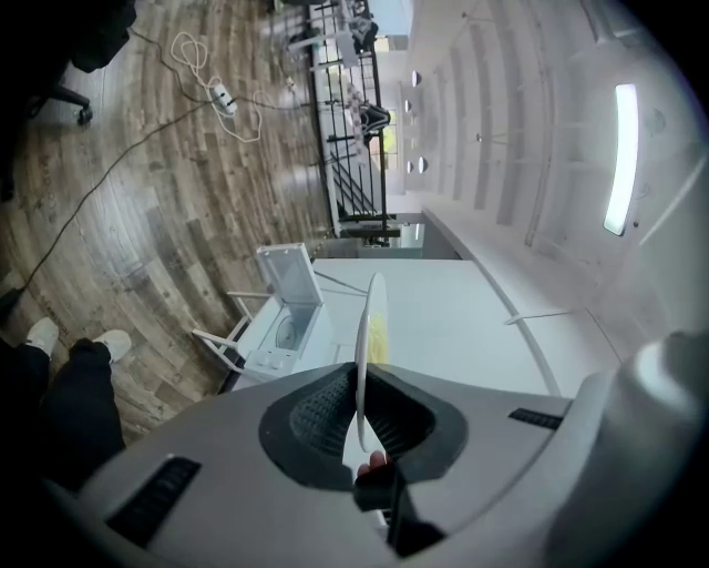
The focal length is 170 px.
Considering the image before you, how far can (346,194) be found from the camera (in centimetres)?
302.6

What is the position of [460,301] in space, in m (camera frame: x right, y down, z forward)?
(0.881, 0.158, 1.272)

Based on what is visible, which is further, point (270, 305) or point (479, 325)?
point (479, 325)

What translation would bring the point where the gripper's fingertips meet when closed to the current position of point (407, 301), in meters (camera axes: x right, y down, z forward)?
(0.417, 0.101, 1.230)

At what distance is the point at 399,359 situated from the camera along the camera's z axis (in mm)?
930

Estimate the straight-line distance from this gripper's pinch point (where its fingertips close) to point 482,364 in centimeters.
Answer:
113.1

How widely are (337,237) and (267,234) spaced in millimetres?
1842

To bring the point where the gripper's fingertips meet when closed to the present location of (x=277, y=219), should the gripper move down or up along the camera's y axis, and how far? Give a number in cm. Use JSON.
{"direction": "up", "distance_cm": 65.5}

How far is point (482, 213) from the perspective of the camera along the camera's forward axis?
3326 mm

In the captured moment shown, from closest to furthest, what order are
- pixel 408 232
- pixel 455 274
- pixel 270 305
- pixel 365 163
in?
1. pixel 270 305
2. pixel 455 274
3. pixel 365 163
4. pixel 408 232

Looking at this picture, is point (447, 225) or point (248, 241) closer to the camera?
point (248, 241)

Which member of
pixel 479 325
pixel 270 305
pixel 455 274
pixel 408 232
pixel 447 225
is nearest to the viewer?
pixel 270 305

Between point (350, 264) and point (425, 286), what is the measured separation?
86.4cm

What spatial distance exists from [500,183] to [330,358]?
4297 millimetres

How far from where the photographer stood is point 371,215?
3.154 m

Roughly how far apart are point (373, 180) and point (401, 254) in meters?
1.831

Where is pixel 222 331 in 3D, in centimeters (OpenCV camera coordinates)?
(-85.7, 31.3, 88.8)

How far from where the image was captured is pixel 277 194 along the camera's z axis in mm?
1402

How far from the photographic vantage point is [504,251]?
72.37 inches

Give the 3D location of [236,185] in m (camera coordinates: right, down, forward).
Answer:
(-0.827, -0.673, 0.924)

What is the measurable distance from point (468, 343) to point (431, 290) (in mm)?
584

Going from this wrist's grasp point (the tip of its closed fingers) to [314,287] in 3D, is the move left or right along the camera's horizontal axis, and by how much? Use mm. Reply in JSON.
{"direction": "left", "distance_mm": 208}

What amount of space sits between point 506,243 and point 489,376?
2.334 meters

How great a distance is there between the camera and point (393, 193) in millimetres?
5118

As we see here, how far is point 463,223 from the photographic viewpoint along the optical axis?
9.344 ft

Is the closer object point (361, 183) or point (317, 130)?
point (317, 130)

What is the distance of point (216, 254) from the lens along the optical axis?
847 millimetres
